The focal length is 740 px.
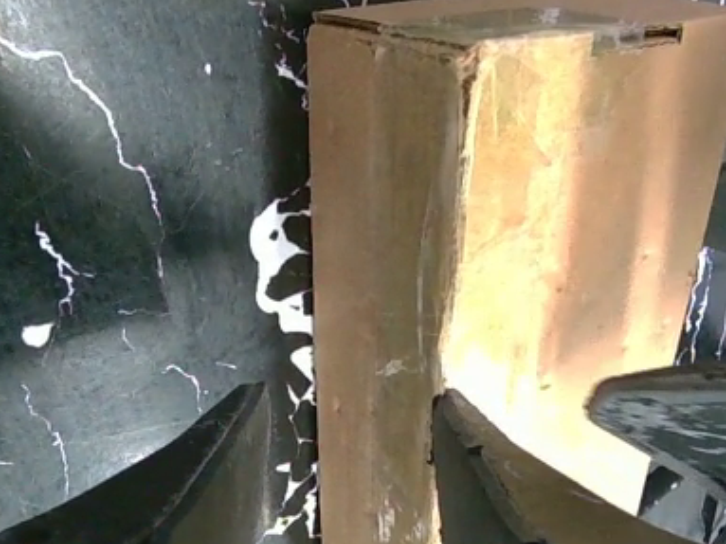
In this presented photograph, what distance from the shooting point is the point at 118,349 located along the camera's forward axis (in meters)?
0.160

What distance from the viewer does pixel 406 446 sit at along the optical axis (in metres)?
0.165

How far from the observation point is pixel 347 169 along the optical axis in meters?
0.158

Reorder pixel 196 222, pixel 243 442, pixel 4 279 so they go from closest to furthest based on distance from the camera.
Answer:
pixel 243 442 < pixel 4 279 < pixel 196 222

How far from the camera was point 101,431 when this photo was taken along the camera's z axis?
6.47 inches

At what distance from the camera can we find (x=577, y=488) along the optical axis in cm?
9.4

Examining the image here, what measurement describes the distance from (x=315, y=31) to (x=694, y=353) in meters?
0.270

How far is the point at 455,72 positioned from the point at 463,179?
18 mm

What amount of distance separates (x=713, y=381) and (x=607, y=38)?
2.79 inches

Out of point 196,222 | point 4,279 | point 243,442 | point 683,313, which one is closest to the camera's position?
point 243,442

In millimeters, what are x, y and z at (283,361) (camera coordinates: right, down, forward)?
(-21, 23, 191)

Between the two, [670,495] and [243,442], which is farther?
[670,495]

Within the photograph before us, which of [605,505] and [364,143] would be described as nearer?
[605,505]

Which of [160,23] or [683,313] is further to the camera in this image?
[683,313]

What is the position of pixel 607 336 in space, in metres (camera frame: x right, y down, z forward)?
(0.061, 0.016, 0.183)

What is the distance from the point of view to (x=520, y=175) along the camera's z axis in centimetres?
14.1

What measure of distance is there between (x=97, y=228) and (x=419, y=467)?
8.5 cm

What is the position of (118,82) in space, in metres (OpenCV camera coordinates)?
(-0.046, -0.036, 0.141)

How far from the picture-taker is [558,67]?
13.6 cm

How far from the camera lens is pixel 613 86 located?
0.148 metres

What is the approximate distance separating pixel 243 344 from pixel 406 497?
5.4 cm

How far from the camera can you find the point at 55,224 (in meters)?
0.142
